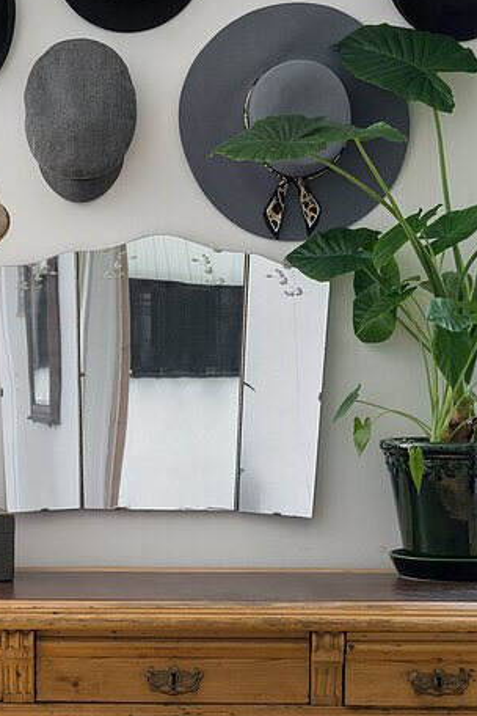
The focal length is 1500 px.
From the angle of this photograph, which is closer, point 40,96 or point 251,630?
point 251,630

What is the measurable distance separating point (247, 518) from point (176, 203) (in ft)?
2.03

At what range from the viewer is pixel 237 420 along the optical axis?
2.86 metres

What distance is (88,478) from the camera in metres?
2.84

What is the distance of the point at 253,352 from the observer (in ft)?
9.41

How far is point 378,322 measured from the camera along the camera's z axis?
2.68 metres

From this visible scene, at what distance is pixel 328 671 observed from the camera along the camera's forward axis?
2343 mm

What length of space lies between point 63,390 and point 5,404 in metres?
0.12

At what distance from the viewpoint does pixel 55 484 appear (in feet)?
9.29

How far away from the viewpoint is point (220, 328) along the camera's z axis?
9.40 ft

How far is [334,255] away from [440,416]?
0.34 meters

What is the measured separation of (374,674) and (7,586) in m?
0.63

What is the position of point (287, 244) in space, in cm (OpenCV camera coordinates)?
(9, -22, 288)

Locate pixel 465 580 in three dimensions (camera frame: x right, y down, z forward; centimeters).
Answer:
(39, 38, 261)

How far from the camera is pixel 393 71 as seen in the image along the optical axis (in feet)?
8.95

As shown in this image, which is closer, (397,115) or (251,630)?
(251,630)

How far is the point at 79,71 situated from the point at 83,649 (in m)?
1.12

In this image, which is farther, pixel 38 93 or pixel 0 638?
pixel 38 93

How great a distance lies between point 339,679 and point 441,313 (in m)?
0.64

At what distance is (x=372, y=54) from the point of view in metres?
2.73

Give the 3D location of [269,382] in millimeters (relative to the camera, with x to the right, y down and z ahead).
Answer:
(57, 47, 2869)
